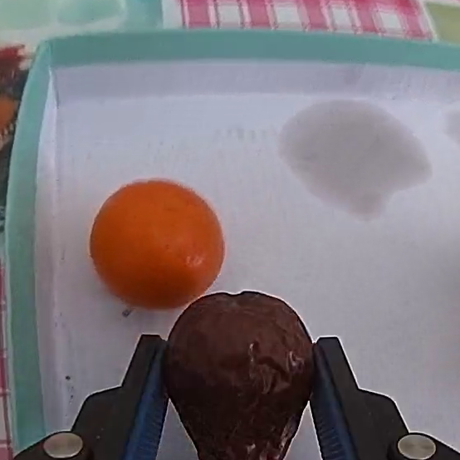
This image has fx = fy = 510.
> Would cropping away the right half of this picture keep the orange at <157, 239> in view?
yes
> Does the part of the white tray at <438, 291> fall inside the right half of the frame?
yes
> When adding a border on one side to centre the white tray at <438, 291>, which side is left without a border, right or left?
left
